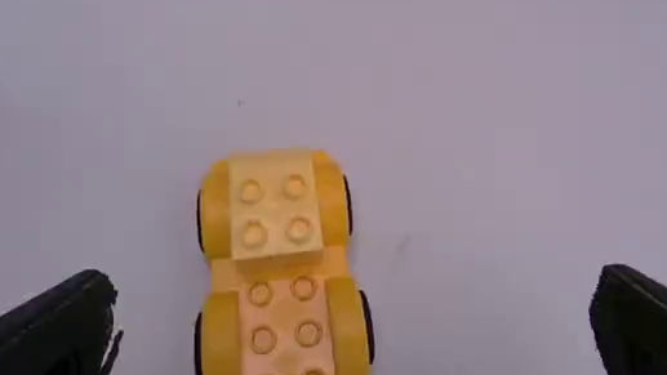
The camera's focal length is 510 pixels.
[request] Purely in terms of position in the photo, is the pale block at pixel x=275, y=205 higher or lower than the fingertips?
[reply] Higher.
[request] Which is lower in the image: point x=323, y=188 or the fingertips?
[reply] The fingertips.
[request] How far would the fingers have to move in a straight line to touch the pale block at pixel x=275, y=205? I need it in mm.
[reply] 93 millimetres.
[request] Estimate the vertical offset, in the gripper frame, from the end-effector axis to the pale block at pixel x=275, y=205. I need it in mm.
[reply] 37 millimetres down.
